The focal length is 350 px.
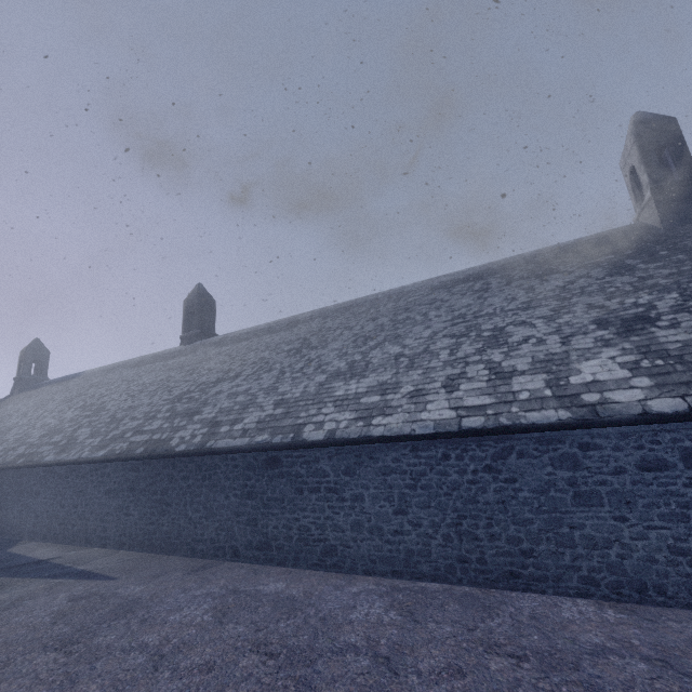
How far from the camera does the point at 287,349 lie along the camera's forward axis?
14.3 metres

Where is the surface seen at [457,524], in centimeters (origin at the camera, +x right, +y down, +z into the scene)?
(220, 352, 681)

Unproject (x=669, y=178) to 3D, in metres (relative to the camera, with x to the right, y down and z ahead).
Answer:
(11.18, -5.77, 11.95)

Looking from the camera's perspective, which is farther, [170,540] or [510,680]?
[170,540]

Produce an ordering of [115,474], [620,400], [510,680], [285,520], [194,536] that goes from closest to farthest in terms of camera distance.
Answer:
[510,680], [620,400], [285,520], [194,536], [115,474]

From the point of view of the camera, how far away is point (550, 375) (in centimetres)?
727

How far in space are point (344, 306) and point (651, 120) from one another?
1275 centimetres

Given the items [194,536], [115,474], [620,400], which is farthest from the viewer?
[115,474]

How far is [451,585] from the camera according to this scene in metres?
6.63

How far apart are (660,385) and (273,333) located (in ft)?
47.7

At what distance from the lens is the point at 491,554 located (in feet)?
21.2

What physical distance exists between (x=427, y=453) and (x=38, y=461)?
15770 millimetres

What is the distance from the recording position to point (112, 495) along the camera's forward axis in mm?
11672

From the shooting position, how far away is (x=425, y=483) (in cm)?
723

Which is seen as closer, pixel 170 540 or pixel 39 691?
pixel 39 691

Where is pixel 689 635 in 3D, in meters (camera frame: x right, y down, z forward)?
(4.57, 3.85, 4.61)

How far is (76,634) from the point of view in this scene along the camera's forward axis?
599 centimetres

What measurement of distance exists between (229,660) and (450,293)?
38.0 ft

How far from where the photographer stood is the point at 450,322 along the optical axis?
1080 centimetres

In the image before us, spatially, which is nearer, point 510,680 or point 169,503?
point 510,680

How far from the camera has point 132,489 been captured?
444 inches

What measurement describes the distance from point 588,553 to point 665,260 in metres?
8.07

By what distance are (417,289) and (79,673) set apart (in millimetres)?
13807
